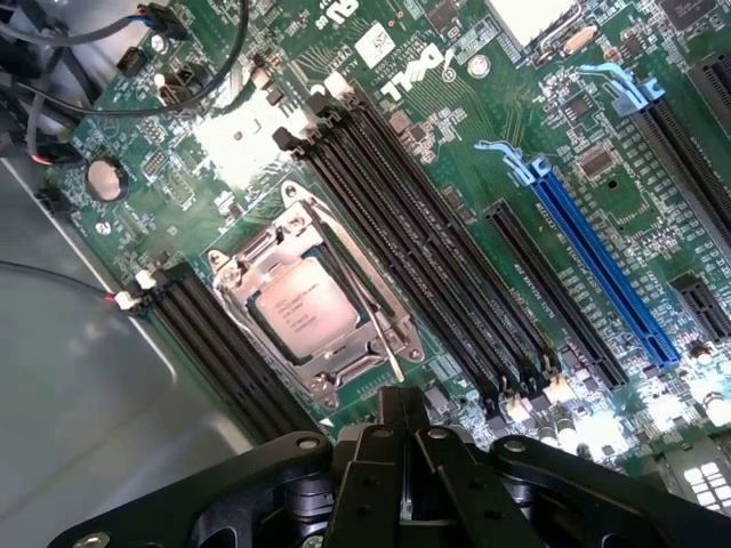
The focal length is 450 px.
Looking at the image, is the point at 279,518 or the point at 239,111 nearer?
the point at 279,518

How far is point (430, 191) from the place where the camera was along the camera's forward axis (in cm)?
18.5

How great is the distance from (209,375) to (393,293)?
118 mm

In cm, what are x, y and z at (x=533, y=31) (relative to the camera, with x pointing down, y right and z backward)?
(-8.8, 6.0, -15.8)

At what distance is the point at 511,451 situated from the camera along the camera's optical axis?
3.92 inches

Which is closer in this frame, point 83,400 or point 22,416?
point 22,416

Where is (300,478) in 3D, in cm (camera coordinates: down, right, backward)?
(4.4, -1.4, -9.8)

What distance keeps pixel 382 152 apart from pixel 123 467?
0.184 metres

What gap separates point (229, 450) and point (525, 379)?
170 millimetres

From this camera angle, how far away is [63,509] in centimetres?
17.8

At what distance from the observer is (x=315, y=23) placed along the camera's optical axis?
18.2cm

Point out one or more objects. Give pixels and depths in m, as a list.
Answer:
- motherboard (458, 150): 0.181 m
- cpu (303, 312): 0.215 m

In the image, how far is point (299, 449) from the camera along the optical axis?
10.0cm

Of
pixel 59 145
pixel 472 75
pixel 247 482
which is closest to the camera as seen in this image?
pixel 247 482

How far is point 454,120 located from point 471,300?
0.075 meters

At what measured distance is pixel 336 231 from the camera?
0.205 metres

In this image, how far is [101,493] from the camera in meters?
0.192

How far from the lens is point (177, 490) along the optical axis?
84 mm
